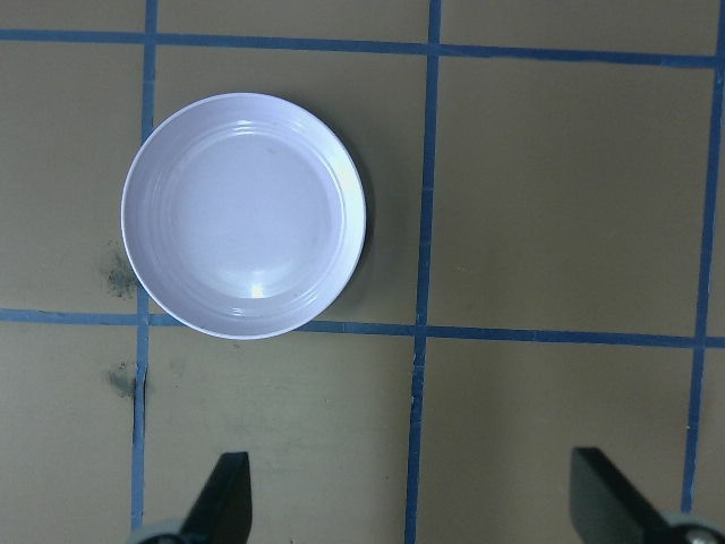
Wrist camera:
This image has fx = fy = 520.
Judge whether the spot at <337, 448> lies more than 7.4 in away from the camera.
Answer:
yes
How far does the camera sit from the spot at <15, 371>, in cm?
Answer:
It's about 45.3 cm away.
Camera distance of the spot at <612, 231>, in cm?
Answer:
I'd say 44.4 cm.
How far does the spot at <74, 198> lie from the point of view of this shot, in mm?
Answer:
Estimated at 447 mm.
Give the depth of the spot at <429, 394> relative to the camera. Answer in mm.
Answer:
Estimated at 451 mm.
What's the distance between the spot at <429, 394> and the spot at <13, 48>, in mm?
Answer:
Somewhere around 463 mm.
